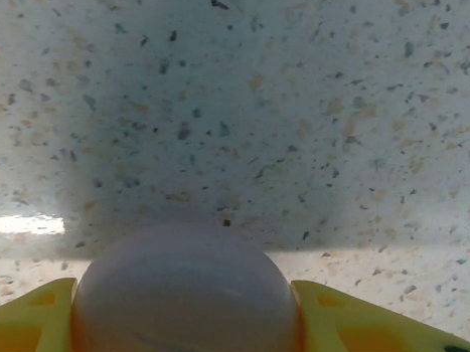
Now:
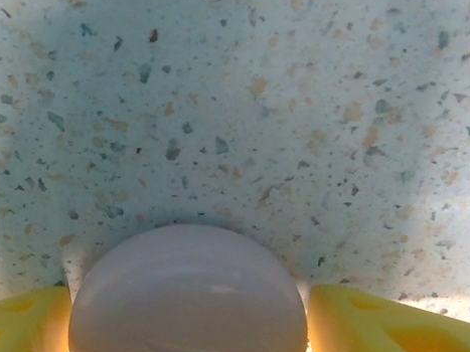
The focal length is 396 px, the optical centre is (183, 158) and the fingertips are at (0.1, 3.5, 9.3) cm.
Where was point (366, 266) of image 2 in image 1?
[345, 242]
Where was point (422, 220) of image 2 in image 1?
[393, 203]
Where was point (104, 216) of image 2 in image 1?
[122, 186]
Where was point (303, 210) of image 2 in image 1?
[291, 189]
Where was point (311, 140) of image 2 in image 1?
[299, 128]
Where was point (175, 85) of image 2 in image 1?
[188, 77]
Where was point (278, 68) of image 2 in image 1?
[273, 67]
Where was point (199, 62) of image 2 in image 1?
[209, 59]
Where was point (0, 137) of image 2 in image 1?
[42, 113]
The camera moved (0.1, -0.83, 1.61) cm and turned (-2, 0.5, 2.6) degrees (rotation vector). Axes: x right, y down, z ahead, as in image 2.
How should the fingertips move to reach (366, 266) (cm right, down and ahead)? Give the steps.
Match in image 1: (345, 242)
Lens distortion: small
Corrected for the turn = (345, 242) rotated by (2, -0.5, -2.6) degrees = (343, 220)
Shift in y = 220 - 266 = -46 px
Pixels from centre = 220 - 158 = 62 px
Depth = (focal length · move down - pixels from centre · move ahead) / shift = (396 · (-0.83) - 62 · 1.61) / (-46) = (-328.68 - 99.82) / (-46) = -428.5 / (-46) = 9.3 cm
Right of the camera = (x - centre x) · depth / focal length = (366 - 183) · 9.3 / 396 = 4.3 cm
Down from the camera = (y - centre y) · depth / focal length = (266 - 158) · 9.3 / 396 = 2.5 cm
From the fingertips = (right, down, depth) - fingertips = (4.3, 2.5, 9.3) - (0.1, 3.5, 9.3) = (4.2, -1.0, 0.0) cm
Between the fingers? maybe
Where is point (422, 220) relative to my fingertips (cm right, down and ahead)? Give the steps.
Match in image 1: (393, 203)
Lens distortion: small
Corrected for the turn = (393, 203) rotated by (2, -0.5, -2.6) degrees = (389, 179)
Shift in y = 179 - 220 = -41 px
Pixels from centre = 179 - 158 = 21 px
Depth = (focal length · move down - pixels from centre · move ahead) / shift = (396 · (-0.83) - 21 · 1.61) / (-41) = (-328.68 - 33.81) / (-41) = -362.49 / (-41) = 8.8 cm
Right of the camera = (x - centre x) · depth / focal length = (422 - 183) · 8.8 / 396 = 5.3 cm
Down from the camera = (y - centre y) · depth / focal length = (220 - 158) · 8.8 / 396 = 1.4 cm
From the fingertips = (right, down, depth) - fingertips = (5.3, 1.4, 8.8) - (0.1, 3.5, 9.3) = (5.2, -2.1, -0.5) cm
Between the fingers? no
